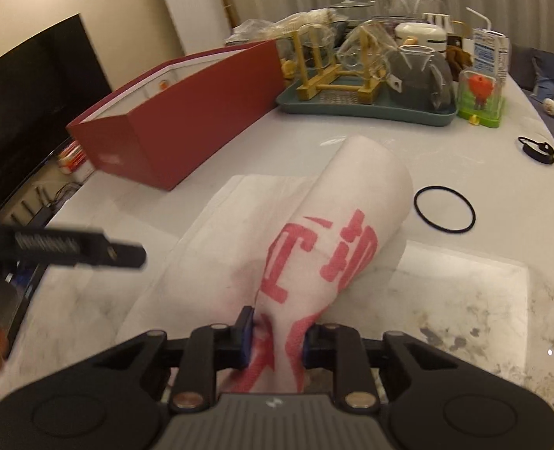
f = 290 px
Point to the green tray, then give the depth in centimeters. If something is missing from the image, reply "absent".

(366, 108), 34.5 centimetres

Which is nearer to the camera, would you say: the spot at pixel (236, 105) or the spot at pixel (67, 360)?

the spot at pixel (67, 360)

What distance is the spot at pixel (158, 66) from the camera at? Give it in centimeters.

51.5 centimetres

